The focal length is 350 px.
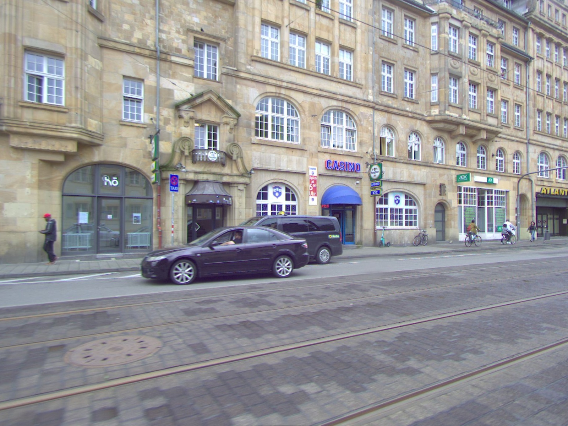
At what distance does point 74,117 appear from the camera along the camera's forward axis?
13023mm

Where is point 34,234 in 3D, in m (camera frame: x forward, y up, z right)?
(12.67, -0.74, -9.06)

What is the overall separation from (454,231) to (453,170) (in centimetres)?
435

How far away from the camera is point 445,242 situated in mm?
23396

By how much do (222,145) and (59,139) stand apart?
6526mm

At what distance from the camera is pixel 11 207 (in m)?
12.3

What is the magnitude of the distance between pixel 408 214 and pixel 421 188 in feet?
6.48

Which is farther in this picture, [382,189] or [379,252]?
[382,189]

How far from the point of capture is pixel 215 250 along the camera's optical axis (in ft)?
28.5

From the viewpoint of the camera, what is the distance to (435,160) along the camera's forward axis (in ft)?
80.6

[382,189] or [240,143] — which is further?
[382,189]

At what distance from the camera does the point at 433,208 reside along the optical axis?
25232 millimetres

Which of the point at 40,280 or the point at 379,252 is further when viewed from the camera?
the point at 379,252

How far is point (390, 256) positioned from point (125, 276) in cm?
1074

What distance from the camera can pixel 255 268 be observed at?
368 inches

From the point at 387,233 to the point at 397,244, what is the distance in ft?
4.95

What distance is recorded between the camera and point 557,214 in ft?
117

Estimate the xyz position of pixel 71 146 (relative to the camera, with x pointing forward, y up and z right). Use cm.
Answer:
(1305, 240, -793)

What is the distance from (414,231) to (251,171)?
39.5 ft

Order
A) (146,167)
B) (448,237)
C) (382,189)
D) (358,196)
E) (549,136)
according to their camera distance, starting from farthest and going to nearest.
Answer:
1. (549,136)
2. (448,237)
3. (382,189)
4. (358,196)
5. (146,167)

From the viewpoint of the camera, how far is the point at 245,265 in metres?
9.11

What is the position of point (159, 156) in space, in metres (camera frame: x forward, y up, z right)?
(15.30, 2.39, -5.44)

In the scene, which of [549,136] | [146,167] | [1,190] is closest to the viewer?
[1,190]
